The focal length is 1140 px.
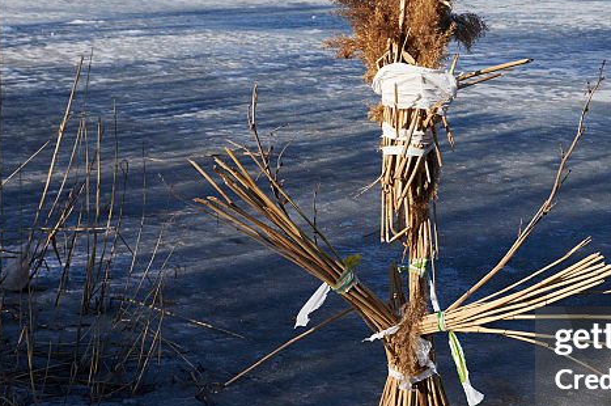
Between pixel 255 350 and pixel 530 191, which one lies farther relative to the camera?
pixel 530 191

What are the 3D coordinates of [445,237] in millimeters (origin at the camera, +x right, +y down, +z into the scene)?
(646, 160, 5236)

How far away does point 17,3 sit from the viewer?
66.4ft

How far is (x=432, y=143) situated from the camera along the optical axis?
223 cm

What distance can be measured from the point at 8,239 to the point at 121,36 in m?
9.56

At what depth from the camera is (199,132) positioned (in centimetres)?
790

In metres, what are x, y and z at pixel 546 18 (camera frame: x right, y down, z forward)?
(3.51, -2.69, 16.47)

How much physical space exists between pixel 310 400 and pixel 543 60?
28.5ft

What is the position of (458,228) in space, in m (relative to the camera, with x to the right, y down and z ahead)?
(0.73, 0.12, 5.41)

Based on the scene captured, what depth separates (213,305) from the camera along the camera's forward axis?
4.43 m

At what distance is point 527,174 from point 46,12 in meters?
13.2

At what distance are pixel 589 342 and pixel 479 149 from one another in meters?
3.40

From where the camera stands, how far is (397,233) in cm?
231

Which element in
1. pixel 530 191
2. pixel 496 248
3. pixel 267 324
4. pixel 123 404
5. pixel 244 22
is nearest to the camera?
pixel 123 404

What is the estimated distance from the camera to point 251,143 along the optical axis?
7647 millimetres

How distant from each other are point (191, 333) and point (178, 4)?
16.3 m

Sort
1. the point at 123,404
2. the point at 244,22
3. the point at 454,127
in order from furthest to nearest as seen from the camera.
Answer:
the point at 244,22
the point at 454,127
the point at 123,404

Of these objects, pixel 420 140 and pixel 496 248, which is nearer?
pixel 420 140

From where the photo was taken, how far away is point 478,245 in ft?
16.8

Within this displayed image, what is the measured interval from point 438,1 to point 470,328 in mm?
621

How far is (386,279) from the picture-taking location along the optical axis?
15.2 ft

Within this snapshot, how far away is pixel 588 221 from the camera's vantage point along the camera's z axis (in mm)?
5433

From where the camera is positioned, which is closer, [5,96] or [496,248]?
[496,248]
